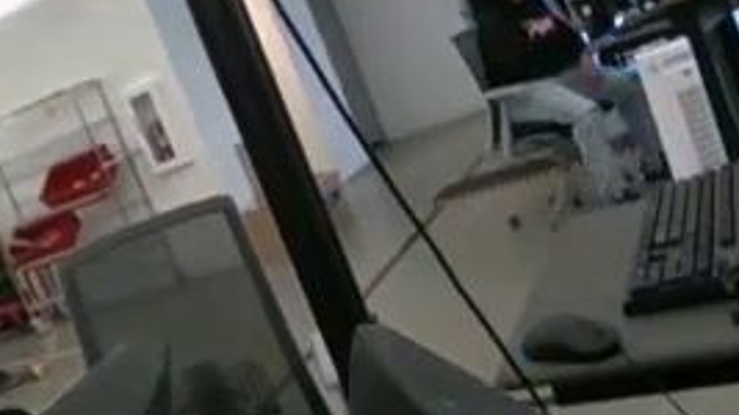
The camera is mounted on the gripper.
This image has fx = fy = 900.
less depth (the point at (195, 302) vs the point at (676, 92)) ... the point at (195, 302)
the point at (690, 200) camera range ... 1.44 metres
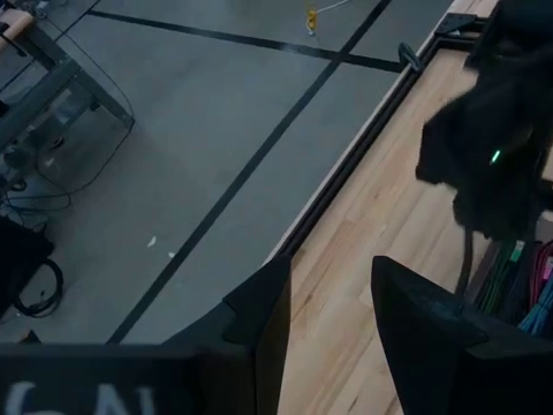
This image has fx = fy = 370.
less depth (the point at (171, 241) vs the point at (257, 61)) ... the point at (171, 241)
the point at (181, 205) camera range ... 2.16 metres
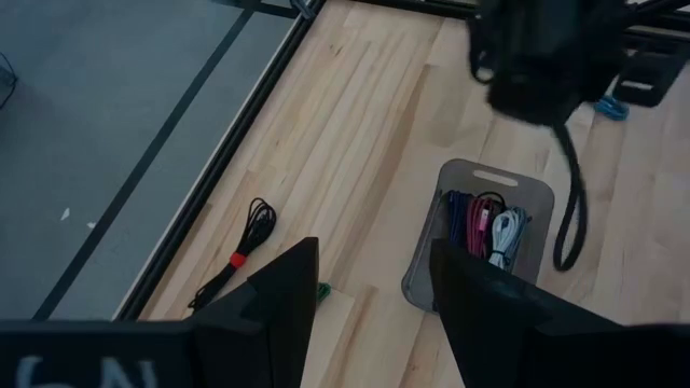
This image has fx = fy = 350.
less depth (the point at (267, 130) vs the point at (318, 315)) ... the point at (318, 315)
the point at (99, 142) camera range ... 1.95 metres
